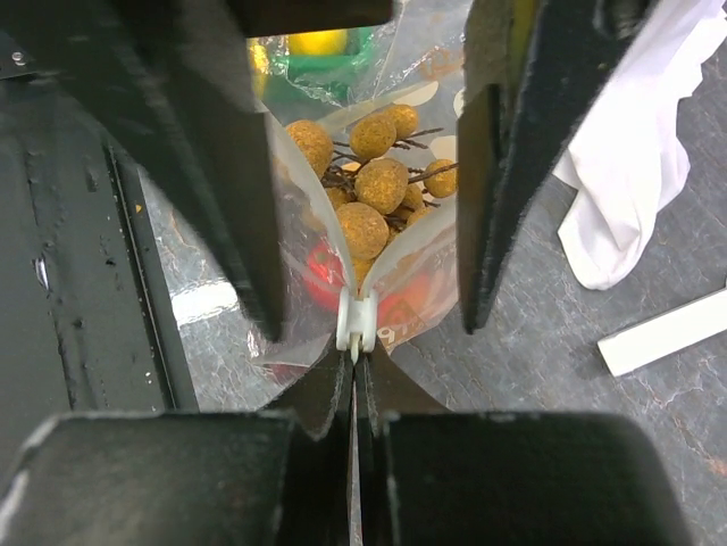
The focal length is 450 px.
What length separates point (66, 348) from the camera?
0.321m

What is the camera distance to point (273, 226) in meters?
0.116

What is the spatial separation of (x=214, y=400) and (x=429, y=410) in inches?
11.07

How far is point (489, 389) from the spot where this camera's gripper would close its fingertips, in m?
0.236

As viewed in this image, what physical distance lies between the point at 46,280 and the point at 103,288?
42mm

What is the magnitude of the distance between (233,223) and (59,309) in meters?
0.314

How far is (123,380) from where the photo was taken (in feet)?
1.050

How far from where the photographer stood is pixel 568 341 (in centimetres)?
37.0

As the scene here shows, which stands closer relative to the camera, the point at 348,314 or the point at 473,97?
the point at 473,97

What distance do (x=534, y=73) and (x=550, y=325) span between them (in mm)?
343

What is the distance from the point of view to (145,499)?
0.030 metres

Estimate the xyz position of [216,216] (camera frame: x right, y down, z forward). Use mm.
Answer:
(-28, -11, 85)

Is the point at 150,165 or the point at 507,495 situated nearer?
the point at 507,495

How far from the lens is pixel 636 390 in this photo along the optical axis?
364mm

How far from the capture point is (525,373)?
35.7cm

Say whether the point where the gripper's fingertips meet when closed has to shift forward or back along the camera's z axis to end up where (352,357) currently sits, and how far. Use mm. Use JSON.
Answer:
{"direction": "back", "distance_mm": 35}

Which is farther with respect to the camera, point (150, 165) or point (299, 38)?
point (299, 38)

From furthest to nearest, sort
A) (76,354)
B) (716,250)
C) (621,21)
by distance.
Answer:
(716,250) → (76,354) → (621,21)

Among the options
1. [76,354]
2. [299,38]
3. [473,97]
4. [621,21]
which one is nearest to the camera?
[621,21]

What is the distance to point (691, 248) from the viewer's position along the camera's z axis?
16.19 inches

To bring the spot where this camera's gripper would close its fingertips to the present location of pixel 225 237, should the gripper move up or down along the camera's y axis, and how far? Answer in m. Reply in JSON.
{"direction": "up", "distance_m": 0.028}

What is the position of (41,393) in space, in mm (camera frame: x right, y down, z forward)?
(-226, 84, 309)

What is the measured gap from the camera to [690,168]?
1.440 ft

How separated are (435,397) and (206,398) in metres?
0.172

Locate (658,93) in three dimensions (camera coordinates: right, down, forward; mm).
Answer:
(246, -149, 363)

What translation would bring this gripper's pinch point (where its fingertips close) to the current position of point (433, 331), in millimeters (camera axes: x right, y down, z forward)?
(60, 26, 209)

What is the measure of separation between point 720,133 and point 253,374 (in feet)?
1.709
